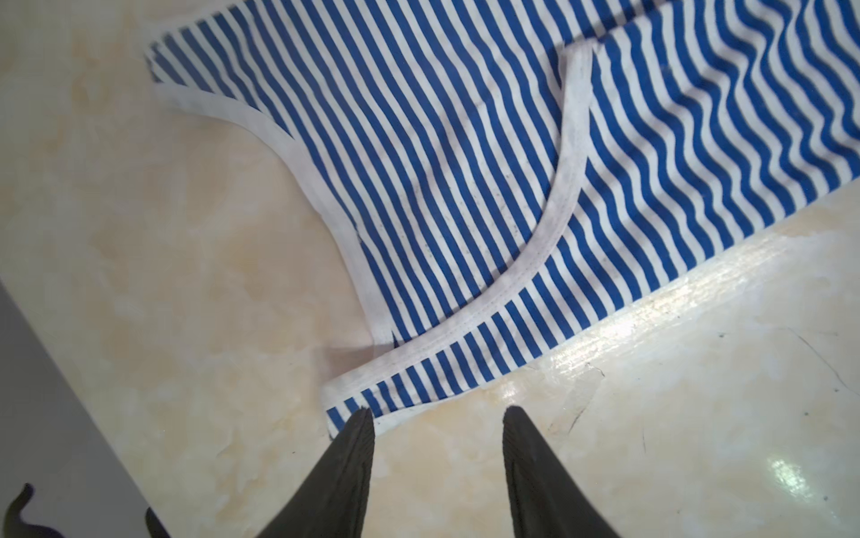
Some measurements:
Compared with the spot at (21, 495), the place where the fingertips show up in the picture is higher.
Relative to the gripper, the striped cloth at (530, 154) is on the right.
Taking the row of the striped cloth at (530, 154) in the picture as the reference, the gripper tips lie below it.
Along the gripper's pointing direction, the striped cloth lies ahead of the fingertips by 0.099 m.
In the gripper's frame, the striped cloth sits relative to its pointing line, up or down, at 0.064 m up.
